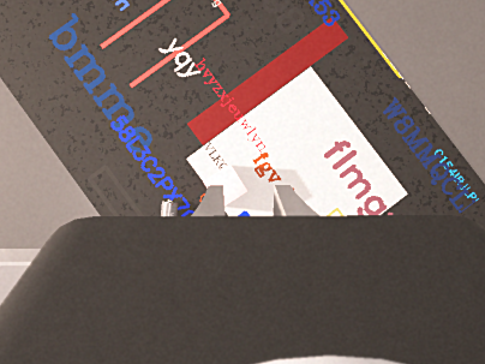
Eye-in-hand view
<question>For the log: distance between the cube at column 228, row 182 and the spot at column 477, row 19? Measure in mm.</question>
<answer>distance from the cube at column 228, row 182 to the spot at column 477, row 19 is roughly 201 mm</answer>
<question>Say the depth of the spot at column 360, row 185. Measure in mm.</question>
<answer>From the look of it, the spot at column 360, row 185 is 310 mm from the camera.</answer>
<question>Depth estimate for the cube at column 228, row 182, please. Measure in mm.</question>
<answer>The camera sees the cube at column 228, row 182 at a depth of 286 mm.</answer>
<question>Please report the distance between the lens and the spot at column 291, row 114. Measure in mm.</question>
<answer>The camera is separated from the spot at column 291, row 114 by 307 mm.</answer>
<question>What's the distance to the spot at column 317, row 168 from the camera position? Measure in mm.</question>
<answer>The spot at column 317, row 168 sits 308 mm from the camera.</answer>
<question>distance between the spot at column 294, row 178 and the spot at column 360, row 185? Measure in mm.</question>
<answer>The distance separating the spot at column 294, row 178 and the spot at column 360, row 185 is roughly 43 mm.</answer>
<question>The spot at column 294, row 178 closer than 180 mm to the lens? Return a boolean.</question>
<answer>False</answer>
